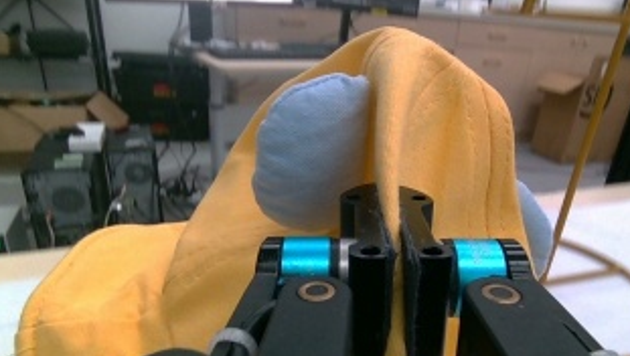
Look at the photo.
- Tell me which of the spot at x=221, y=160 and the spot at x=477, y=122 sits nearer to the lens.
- The spot at x=477, y=122
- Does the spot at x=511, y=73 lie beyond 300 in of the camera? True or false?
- False
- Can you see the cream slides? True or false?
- False
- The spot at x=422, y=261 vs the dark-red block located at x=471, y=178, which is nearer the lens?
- Dark-red block not found
